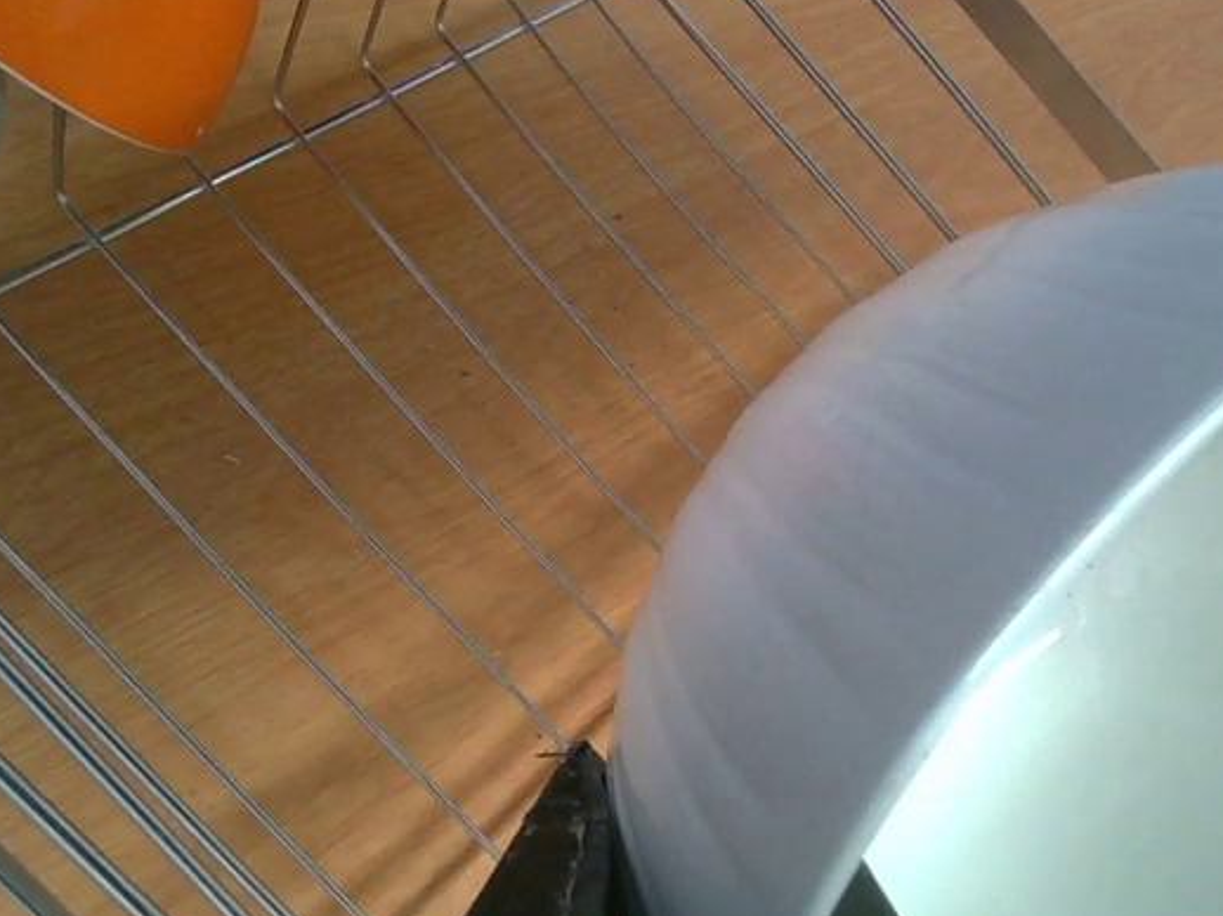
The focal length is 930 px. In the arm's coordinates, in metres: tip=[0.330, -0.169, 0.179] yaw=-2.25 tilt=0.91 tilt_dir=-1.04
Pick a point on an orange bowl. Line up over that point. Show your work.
Orange bowl: at (126, 24)
Spot straight below the gripper: (419, 832)
Offset right in the picture ≈ -0.086 m
Offset up in the picture ≈ 0.136 m
Picture right, in the arm's axes = (cos(yaw), sin(yaw)) = (cos(-2.25), sin(-2.25)) = (-0.628, -0.778)
Picture up, in the arm's axes = (-sin(yaw), cos(yaw)) = (0.778, -0.628)
Move = offset right × picture right + offset up × picture up = -0.086 × (-0.628, -0.778) + 0.136 × (0.778, -0.628) = (0.160, -0.019) m
New position = tip + move = (0.330, -0.169) + (0.160, -0.019) = (0.490, -0.188) m
Length of the move = √(0.160² + (-0.019)²) = 0.161 m
Already lined up (within 0.02 m)? 0.161 ≥ 0.02, so no
